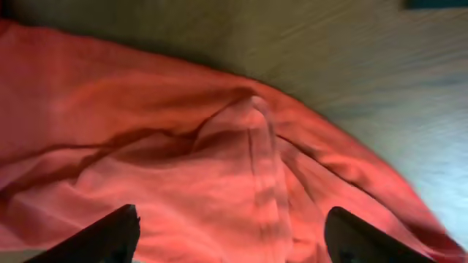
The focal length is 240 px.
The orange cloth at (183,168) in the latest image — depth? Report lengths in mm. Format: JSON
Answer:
{"value_mm": 224}
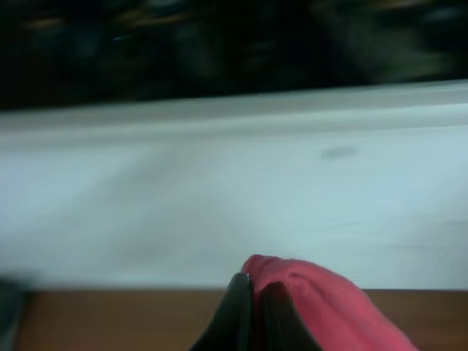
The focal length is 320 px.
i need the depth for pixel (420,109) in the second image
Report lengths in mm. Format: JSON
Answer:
{"value_mm": 350}
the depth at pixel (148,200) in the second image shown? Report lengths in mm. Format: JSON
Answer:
{"value_mm": 496}
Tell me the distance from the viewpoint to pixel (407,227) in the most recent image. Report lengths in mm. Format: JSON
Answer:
{"value_mm": 470}
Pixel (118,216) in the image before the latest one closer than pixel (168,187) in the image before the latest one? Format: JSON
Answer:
{"value": true}
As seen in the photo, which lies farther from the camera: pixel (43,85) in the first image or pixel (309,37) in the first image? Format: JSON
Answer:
{"value": "pixel (43,85) in the first image"}
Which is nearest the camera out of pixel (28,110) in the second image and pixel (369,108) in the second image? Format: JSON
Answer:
{"value": "pixel (369,108) in the second image"}
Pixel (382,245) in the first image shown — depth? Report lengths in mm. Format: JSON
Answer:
{"value_mm": 62}
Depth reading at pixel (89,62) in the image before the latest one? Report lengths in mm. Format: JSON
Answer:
{"value_mm": 224}
